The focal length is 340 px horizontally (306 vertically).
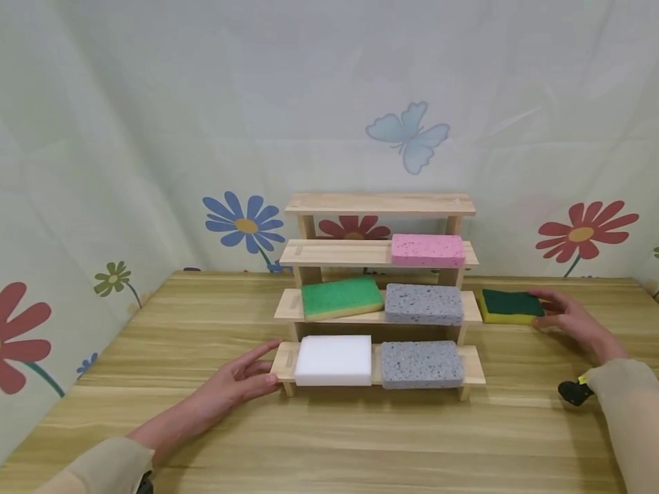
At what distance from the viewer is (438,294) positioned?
1.548 feet

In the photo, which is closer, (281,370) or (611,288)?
(281,370)

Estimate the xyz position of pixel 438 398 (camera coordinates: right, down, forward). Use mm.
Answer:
(158, 244, 472)

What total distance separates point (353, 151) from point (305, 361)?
0.354m

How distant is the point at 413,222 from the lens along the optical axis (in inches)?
24.18

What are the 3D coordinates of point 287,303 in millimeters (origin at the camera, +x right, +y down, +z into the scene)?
(-63, 94, 518)

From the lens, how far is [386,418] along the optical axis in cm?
45.8

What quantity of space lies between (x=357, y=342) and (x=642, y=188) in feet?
1.797

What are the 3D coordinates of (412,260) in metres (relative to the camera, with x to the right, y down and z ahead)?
(0.119, 0.021, 0.475)

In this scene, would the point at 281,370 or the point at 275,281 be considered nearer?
the point at 281,370

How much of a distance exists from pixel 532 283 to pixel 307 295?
0.479 m

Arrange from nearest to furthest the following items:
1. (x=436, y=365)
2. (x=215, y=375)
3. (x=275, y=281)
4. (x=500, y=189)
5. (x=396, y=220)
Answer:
(x=436, y=365)
(x=215, y=375)
(x=500, y=189)
(x=396, y=220)
(x=275, y=281)

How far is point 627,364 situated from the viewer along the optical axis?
37.7cm

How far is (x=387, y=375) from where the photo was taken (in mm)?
431

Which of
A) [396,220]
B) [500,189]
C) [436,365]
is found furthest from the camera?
[396,220]

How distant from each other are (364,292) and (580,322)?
13.40 inches

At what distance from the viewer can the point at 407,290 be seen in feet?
1.589

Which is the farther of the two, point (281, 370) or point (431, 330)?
point (431, 330)

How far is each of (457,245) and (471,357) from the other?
180 mm

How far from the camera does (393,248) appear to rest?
0.488m

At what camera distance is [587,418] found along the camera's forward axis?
42.1cm

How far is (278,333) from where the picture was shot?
0.615 m

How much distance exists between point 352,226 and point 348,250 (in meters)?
0.129
